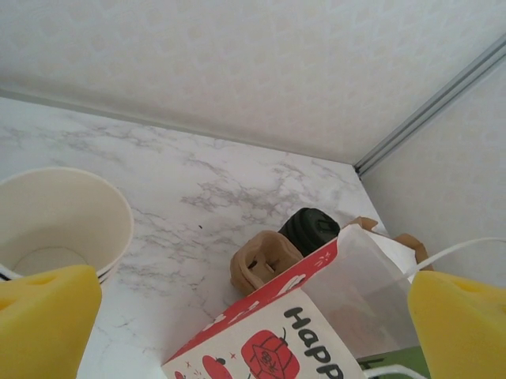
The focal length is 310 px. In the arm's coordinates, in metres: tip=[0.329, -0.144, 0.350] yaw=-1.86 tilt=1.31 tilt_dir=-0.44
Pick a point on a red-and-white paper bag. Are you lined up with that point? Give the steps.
Red-and-white paper bag: at (261, 343)
Going straight down, the gripper lands: below the picture
Error right in the picture ≈ 0.086 m
Error up in the picture ≈ 0.032 m
Picture right, in the arm's axes = (cos(yaw), sin(yaw)) = (cos(-1.86), sin(-1.86)) = (-0.285, -0.958)
Picture up, in the arm's axes = (-sin(yaw), cos(yaw)) = (0.958, -0.285)
Move = error right * picture right + error up * picture up = 0.086 * (-0.285, -0.958) + 0.032 * (0.958, -0.285) = (0.006, -0.092) m
Goal = tip + move = (0.329, -0.144) + (0.006, -0.092) = (0.335, -0.236) m
Length of the move = sqrt(0.006^2 + (-0.092)^2) = 0.092 m
Lined up (within 0.02 m)? 0.092 >= 0.02, so no
